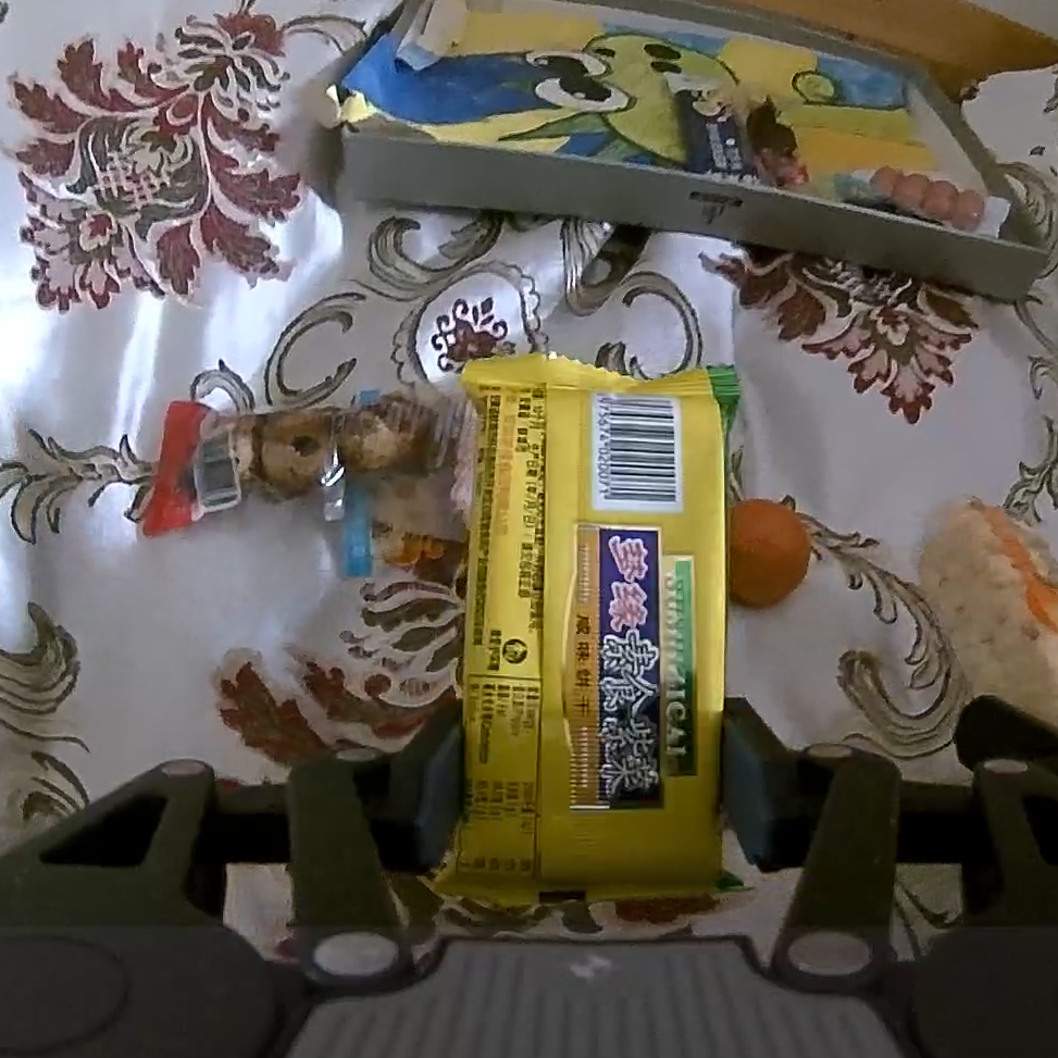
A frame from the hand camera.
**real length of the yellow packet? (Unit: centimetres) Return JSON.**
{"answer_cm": 9.7}

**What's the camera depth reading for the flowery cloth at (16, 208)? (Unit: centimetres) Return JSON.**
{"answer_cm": 23.8}

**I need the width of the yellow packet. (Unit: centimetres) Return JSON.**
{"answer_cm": 4.7}

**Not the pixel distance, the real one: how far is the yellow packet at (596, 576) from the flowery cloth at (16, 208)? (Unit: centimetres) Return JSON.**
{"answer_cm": 27.9}

